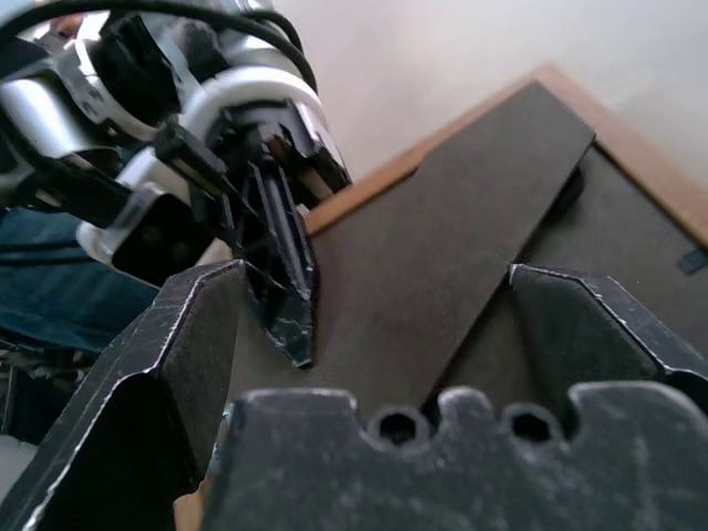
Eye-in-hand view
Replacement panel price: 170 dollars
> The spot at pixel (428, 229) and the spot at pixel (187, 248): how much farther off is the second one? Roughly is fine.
approx. 5 centimeters
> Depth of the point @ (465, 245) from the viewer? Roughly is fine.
approx. 12 centimeters
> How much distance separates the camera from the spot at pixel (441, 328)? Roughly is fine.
approx. 11 centimeters
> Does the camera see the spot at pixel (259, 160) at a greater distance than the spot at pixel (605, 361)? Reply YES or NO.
YES
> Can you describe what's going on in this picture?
A close-up view from a gripper shows its worn black jaws in front of a dark, flat panel lying over a brown-edged board. At the upper left, a white and black robot arm with a pointed black finger reaches toward the panel. The background is a plain pale surface, with some blue fabric at the left edge.
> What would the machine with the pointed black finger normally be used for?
It is a robot arm, normally used for gripping and moving objects.
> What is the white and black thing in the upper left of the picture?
A robot arm
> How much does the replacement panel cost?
The replacement panel costs 170 dollars.
